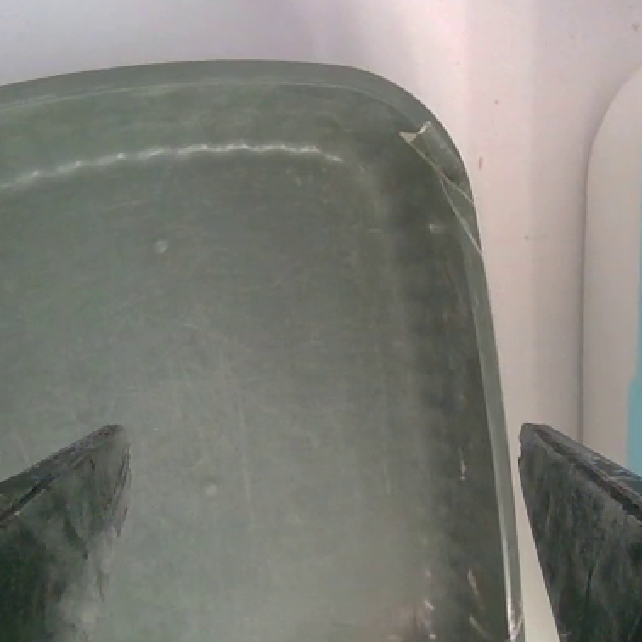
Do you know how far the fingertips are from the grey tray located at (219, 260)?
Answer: My estimate: 178 millimeters.
